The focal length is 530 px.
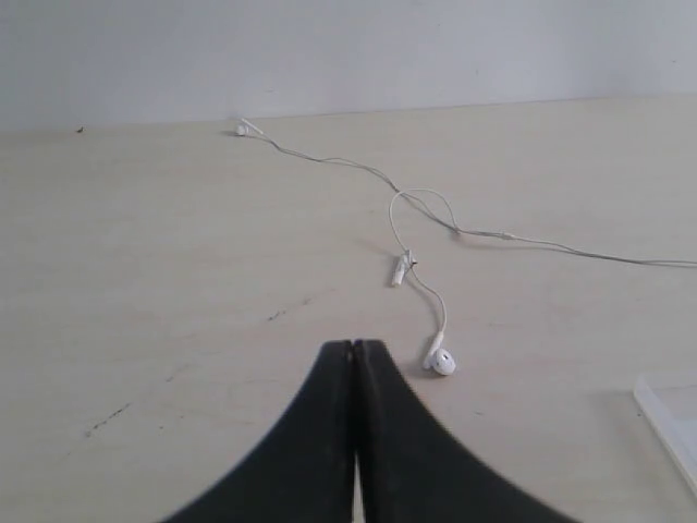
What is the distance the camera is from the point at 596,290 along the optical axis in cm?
39.9

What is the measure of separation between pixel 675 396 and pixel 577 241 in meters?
0.157

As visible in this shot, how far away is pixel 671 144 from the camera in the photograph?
0.591 m

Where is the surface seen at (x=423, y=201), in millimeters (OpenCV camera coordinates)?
(73, -34, 508)

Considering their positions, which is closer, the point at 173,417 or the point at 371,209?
the point at 173,417

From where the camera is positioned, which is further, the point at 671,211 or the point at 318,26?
the point at 318,26

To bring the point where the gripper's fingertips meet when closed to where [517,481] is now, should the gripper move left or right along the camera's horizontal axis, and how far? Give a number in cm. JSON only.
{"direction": "right", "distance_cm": 8.7}

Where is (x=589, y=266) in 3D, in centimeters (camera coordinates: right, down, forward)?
(19.0, 2.3, 42.2)

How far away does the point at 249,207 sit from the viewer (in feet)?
1.658

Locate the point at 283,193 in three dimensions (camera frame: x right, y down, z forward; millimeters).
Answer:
(-62, -43, 525)

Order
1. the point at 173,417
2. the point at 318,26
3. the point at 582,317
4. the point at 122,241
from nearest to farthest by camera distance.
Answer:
the point at 173,417, the point at 582,317, the point at 122,241, the point at 318,26

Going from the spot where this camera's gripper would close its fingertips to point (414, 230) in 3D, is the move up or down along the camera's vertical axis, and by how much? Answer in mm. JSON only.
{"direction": "up", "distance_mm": 38}

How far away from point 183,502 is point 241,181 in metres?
0.334

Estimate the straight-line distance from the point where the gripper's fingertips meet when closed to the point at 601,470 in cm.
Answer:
22.9

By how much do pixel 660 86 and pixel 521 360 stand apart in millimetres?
542

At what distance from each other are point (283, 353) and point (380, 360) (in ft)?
0.854

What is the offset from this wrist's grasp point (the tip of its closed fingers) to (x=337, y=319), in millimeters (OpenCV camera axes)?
(-8, 27, 260)

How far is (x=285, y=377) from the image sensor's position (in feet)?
1.108

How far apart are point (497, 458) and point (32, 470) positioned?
0.250m

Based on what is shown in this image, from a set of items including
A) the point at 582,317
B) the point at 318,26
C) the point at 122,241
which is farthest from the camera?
the point at 318,26

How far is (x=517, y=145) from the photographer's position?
0.599m

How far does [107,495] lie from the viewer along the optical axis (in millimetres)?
279

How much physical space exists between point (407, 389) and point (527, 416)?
0.250m

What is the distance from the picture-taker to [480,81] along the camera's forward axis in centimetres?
67.7

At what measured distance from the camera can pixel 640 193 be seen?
0.510m

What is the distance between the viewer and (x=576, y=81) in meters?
0.689

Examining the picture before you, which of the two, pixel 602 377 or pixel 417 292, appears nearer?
pixel 602 377
